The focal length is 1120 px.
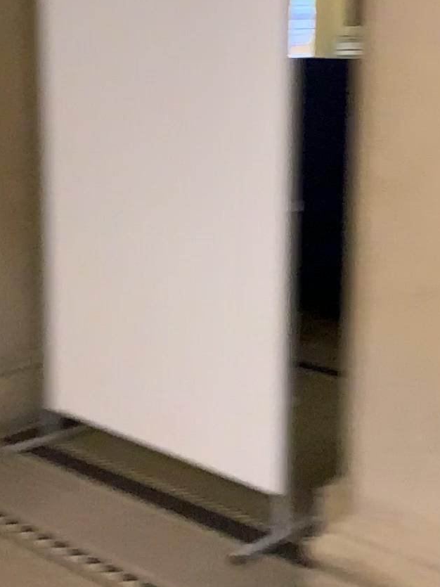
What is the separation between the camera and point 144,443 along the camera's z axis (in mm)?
3977

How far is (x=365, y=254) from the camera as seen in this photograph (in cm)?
289

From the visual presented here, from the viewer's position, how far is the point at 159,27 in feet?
11.8

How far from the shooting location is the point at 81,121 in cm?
395

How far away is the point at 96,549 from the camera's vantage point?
344 cm

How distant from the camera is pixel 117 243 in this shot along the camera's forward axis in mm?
3905

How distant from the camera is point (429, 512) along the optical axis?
9.22 ft

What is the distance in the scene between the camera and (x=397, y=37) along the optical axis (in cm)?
270

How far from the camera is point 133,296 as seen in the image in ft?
12.8

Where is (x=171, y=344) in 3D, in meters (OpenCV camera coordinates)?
(-0.16, 0.17, 3.78)
